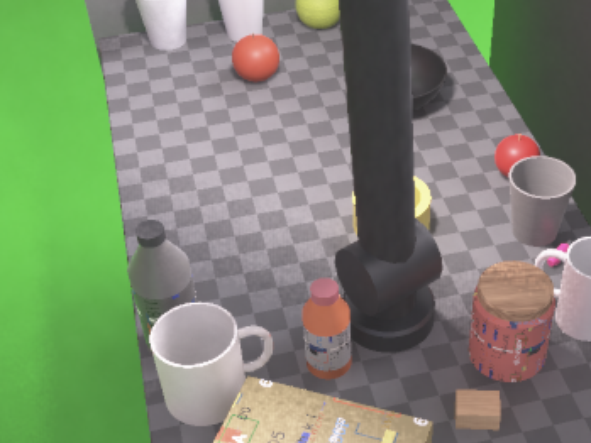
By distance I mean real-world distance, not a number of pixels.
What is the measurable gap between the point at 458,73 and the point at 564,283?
21.33 inches

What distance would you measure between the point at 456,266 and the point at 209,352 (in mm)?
332

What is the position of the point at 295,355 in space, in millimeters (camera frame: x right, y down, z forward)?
(0, 156, 1134)

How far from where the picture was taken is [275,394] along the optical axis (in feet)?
3.36

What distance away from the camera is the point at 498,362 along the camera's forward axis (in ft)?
3.47

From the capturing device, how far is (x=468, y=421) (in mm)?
1031

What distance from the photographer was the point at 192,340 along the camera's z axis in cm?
110.5

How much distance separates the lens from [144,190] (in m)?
1.38

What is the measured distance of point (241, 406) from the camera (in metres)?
1.02

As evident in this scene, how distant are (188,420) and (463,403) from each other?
11.74 inches

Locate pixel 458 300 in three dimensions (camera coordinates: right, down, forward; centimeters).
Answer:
(19.8, 9.6, 118.2)

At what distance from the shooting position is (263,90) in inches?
60.58

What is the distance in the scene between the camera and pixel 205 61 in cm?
160.8

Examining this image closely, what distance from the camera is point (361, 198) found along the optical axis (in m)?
1.02

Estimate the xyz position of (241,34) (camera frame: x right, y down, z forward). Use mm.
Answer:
(-87, -305, 1633)
